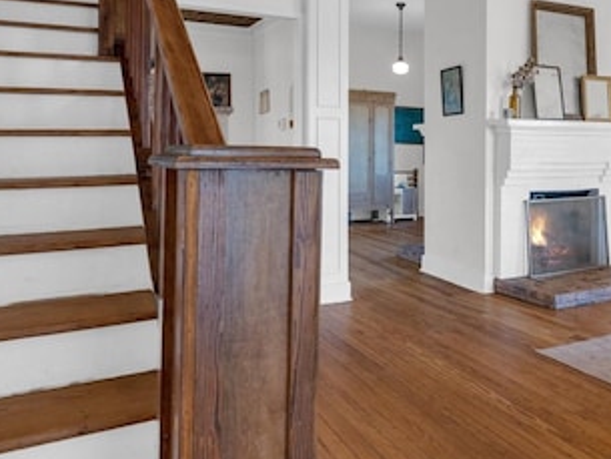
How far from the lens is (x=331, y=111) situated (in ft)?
14.5

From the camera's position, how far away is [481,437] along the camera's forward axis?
87.8 inches

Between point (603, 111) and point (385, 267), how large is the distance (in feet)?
8.06

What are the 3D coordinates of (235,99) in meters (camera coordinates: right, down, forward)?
(-0.87, -1.73, 7.83)

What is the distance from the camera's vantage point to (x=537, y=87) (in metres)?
4.49

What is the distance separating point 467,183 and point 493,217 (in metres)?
0.39

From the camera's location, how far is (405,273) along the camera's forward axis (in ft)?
17.5

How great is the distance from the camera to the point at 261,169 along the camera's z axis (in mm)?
948

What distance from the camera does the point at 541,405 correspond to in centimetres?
247

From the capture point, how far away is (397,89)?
9.29 m

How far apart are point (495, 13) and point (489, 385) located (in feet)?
10.00

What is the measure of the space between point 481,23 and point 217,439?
429cm

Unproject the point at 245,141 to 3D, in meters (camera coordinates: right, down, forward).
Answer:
(-0.75, -1.18, 7.90)

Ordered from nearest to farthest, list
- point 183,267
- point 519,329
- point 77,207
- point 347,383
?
point 183,267, point 77,207, point 347,383, point 519,329

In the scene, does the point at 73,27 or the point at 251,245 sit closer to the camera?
the point at 251,245

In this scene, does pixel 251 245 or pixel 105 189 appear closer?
pixel 251 245

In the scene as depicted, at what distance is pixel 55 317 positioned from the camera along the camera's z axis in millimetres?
1725

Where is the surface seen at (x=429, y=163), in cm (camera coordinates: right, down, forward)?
(117, -62, 528)

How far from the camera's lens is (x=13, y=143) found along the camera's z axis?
226cm

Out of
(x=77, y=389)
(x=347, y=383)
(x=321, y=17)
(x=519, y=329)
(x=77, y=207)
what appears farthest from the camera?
(x=321, y=17)

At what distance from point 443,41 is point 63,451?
448 cm

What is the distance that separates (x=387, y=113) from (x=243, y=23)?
2.61 meters
